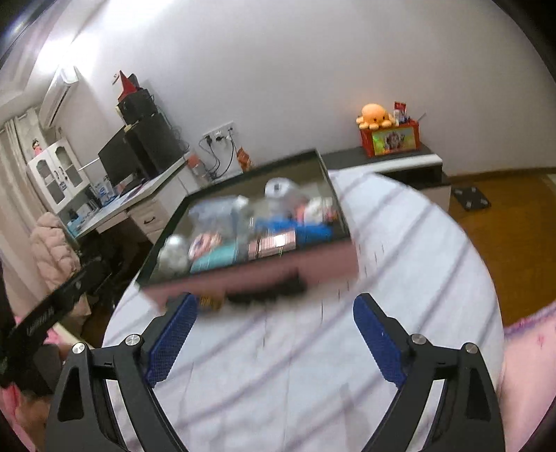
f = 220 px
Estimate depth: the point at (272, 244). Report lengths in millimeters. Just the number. 215
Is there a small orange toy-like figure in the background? Yes, a small orange toy-like figure is sitting near the back wall.
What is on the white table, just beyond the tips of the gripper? An open box of assorted items
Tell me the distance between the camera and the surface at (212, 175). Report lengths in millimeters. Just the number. 1499
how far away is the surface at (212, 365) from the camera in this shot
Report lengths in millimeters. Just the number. 177
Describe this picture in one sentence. Two black gripper fingers reach over a white table towards an open box of assorted packaged items, in a room with plain pale walls.
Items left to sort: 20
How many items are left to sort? There are 20 items left to sort.
